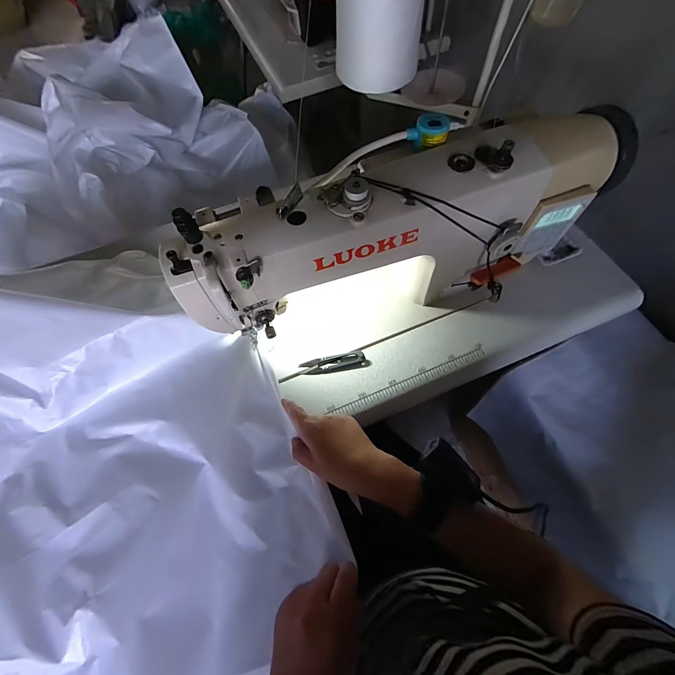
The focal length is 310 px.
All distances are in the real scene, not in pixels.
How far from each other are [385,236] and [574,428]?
0.59m

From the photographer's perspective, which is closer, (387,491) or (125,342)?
(387,491)

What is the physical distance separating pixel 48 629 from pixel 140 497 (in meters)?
0.15

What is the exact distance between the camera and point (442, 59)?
98.2cm

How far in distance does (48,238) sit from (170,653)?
2.999ft

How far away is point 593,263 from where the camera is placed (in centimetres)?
54.0

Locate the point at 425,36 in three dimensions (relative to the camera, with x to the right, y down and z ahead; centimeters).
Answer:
(26.9, -92.2, 95.8)

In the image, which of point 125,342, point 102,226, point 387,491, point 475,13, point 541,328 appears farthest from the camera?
point 475,13

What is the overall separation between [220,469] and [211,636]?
0.20 metres

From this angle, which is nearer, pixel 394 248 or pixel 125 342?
pixel 394 248

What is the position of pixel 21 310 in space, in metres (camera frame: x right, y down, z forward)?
(-0.399, -0.034, 0.396)

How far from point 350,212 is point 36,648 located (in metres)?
0.59

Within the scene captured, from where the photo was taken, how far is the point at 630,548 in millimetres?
535

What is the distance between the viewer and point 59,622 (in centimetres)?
34.8

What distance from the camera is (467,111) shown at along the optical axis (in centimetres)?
65.4

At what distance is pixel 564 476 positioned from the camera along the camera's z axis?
63.4 cm

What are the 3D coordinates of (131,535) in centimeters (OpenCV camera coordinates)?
(-25.2, 24.2, 38.3)

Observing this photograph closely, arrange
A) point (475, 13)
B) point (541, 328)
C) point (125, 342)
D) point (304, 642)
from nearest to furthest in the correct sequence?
point (304, 642)
point (125, 342)
point (541, 328)
point (475, 13)

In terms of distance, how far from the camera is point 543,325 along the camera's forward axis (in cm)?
52.7

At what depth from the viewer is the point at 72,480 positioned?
0.42m

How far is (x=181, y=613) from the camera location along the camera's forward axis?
0.38m

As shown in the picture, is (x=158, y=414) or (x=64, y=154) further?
(x=64, y=154)

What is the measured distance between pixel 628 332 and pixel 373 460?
0.73 m
